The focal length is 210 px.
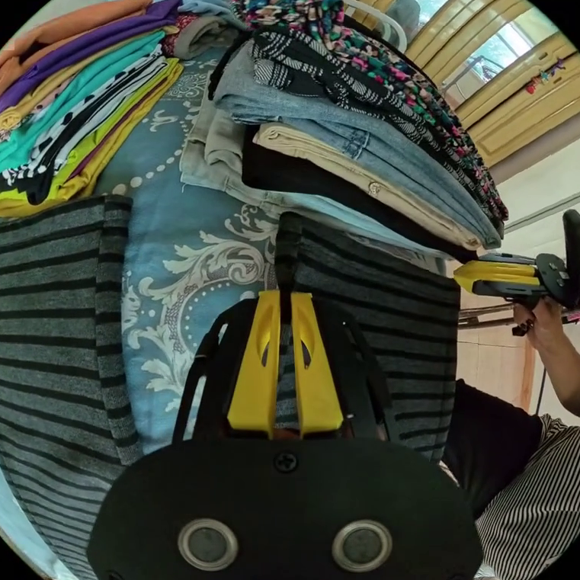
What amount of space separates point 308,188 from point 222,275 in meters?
0.144

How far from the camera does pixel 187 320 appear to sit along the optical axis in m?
0.222

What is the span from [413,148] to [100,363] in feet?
1.249

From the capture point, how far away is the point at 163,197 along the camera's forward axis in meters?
0.243

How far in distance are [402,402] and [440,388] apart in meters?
0.087

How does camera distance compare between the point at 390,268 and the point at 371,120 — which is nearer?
the point at 371,120

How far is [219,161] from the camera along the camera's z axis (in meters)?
0.207

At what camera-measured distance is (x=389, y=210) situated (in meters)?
0.263

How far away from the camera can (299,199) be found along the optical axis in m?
0.257

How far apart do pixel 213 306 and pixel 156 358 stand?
8.8 cm

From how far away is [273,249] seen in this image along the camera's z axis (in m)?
0.270

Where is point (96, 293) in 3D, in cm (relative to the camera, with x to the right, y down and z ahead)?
(-20.6, 0.1, 17.1)

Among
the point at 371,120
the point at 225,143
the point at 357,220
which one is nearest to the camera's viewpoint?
the point at 371,120

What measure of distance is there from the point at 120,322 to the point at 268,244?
200 millimetres

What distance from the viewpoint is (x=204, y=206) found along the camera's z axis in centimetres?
25.7

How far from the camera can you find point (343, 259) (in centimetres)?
26.4

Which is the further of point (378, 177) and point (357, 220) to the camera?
point (357, 220)

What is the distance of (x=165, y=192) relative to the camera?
246mm

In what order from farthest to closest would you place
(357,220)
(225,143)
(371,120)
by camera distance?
(357,220) → (225,143) → (371,120)

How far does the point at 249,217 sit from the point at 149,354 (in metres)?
0.207

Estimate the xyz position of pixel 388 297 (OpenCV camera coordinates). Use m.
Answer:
(0.138, 0.010, 0.283)

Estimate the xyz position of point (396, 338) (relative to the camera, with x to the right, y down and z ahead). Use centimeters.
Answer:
(15.0, 6.6, 27.5)

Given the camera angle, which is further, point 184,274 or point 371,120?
point 184,274
